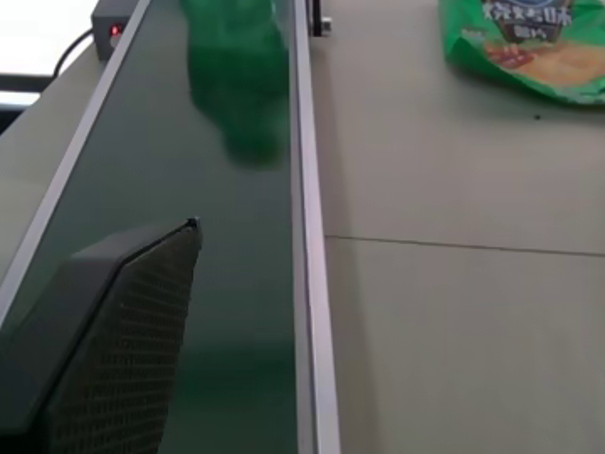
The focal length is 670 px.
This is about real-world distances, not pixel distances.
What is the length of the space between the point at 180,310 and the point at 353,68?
40.6cm

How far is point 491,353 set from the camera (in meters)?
0.28

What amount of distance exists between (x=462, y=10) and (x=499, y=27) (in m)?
0.03

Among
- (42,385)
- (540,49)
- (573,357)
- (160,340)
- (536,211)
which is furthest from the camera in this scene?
(540,49)

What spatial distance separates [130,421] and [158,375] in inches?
0.40

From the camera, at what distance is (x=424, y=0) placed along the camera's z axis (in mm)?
567

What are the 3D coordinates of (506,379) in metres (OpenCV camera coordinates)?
(0.082, 0.061, 0.267)

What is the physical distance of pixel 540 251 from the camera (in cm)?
32.3

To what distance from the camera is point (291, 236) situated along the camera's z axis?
0.750 feet

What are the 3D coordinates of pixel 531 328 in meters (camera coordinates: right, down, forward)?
(0.100, 0.045, 0.286)

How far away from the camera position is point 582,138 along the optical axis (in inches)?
15.64

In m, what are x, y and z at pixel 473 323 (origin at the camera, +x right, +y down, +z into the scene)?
(0.075, 0.042, 0.290)

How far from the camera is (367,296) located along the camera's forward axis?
30.4cm

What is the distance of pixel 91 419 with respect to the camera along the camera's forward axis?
0.222 feet

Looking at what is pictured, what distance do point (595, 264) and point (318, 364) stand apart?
0.19m

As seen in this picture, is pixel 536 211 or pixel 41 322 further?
pixel 536 211

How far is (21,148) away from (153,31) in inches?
4.09

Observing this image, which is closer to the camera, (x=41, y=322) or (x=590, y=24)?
(x=41, y=322)

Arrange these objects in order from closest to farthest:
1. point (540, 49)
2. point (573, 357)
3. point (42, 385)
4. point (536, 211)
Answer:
1. point (42, 385)
2. point (573, 357)
3. point (536, 211)
4. point (540, 49)

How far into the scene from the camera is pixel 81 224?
0.23m

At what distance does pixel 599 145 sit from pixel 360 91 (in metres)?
0.16

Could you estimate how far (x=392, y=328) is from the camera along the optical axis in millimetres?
290
